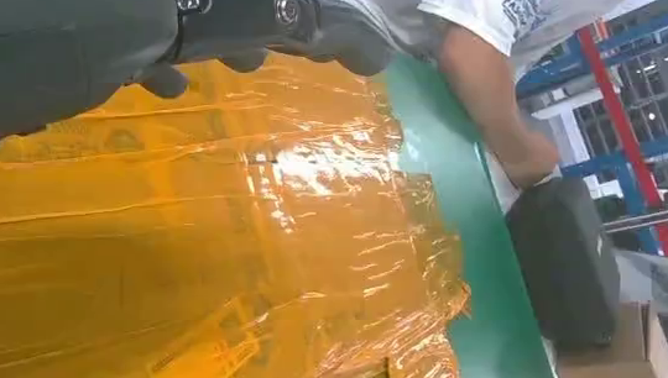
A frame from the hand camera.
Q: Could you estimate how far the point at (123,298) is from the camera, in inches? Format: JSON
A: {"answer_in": 9.6}
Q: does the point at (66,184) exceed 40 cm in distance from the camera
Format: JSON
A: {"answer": false}
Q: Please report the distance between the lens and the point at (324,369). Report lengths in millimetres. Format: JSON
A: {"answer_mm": 359}
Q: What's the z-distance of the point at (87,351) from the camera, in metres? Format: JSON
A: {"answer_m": 0.221}
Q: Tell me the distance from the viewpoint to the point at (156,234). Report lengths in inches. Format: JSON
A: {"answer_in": 10.8}
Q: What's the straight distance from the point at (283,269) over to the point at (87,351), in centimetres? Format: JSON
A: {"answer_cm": 15.6}
